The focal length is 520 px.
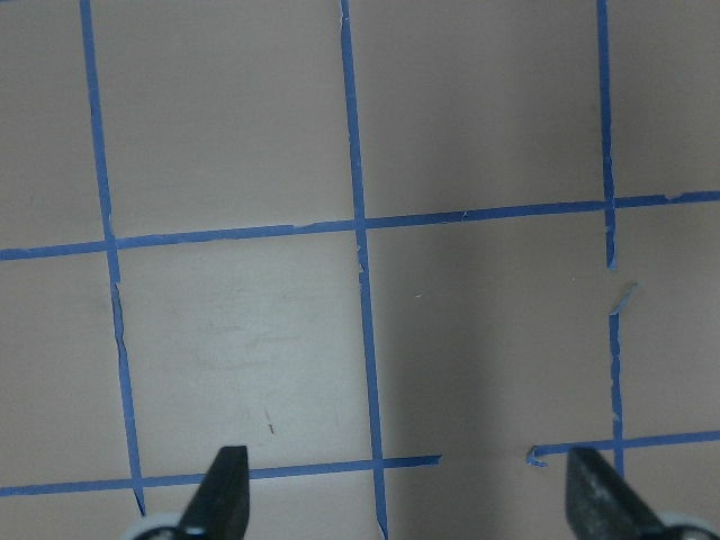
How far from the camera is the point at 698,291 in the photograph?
51.1 centimetres

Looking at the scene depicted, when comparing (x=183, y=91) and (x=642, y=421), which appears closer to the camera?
(x=183, y=91)

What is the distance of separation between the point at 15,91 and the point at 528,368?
557 mm

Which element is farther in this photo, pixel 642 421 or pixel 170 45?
pixel 642 421

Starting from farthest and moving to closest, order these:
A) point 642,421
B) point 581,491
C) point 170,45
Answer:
point 642,421 → point 170,45 → point 581,491

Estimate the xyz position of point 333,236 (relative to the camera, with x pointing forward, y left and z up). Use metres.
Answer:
(0.502, 0.028, 0.034)

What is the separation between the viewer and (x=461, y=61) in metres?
0.490

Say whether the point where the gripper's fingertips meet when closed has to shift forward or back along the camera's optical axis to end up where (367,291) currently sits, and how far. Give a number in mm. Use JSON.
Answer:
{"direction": "forward", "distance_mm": 347}

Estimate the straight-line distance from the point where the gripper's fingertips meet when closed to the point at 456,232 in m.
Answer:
0.365

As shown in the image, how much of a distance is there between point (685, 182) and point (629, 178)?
0.055m

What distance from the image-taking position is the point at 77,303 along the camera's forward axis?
50.5 cm

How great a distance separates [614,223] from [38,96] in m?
0.560

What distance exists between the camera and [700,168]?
501 mm

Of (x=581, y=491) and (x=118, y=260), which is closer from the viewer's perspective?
(x=581, y=491)

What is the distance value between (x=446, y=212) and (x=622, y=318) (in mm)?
204

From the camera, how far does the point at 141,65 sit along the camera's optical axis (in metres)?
0.487

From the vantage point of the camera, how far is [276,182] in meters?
0.497

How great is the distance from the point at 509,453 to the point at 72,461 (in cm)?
43.5

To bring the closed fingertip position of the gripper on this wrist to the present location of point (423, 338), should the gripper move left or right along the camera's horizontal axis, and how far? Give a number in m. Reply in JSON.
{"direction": "right", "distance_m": 0.047}

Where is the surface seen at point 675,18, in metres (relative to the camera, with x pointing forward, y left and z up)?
(0.489, -0.294, 0.239)

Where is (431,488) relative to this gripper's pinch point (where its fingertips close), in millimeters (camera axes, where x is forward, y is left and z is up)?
(364, -56, -161)

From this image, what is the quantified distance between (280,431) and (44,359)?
0.241 m

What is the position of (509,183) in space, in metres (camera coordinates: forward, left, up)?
(0.500, -0.140, 0.085)

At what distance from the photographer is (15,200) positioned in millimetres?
496

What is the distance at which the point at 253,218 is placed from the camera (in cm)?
50.0

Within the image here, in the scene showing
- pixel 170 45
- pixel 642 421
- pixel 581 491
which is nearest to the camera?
pixel 581 491

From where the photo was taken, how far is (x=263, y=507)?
524 millimetres
